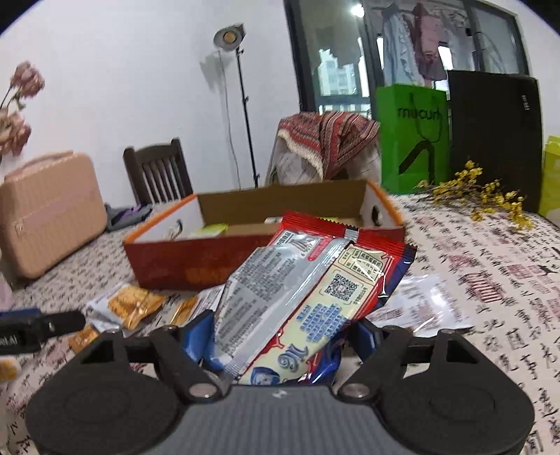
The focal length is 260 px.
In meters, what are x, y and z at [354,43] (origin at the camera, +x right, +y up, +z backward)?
(0.598, 1.709, -1.550)

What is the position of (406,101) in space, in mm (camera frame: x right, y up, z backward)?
(282, 339, -461)

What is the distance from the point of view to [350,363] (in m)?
0.172

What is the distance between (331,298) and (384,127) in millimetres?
580

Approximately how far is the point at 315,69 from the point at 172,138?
135.8 cm

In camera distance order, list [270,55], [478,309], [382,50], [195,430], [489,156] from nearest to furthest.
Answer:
[195,430]
[478,309]
[489,156]
[270,55]
[382,50]

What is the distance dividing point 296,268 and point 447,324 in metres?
0.152

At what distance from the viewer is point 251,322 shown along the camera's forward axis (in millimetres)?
119

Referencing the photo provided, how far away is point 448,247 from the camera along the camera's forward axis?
0.315m

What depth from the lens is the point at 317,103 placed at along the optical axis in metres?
1.814

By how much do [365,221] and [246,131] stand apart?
5.152 feet

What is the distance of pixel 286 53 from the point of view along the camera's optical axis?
153.6cm

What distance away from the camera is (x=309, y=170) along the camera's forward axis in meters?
1.112

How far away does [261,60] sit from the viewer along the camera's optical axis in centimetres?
150.4

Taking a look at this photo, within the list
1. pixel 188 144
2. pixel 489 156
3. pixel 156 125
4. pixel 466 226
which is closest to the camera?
pixel 466 226

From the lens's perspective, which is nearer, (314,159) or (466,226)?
(466,226)

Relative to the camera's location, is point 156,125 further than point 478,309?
Yes

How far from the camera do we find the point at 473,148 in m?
0.447

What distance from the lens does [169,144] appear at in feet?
3.655

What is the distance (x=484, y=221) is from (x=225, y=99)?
182.8 centimetres

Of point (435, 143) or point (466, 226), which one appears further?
point (435, 143)

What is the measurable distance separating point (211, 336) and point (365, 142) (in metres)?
1.178

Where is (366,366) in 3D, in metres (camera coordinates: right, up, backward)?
(0.024, -0.032, -0.067)
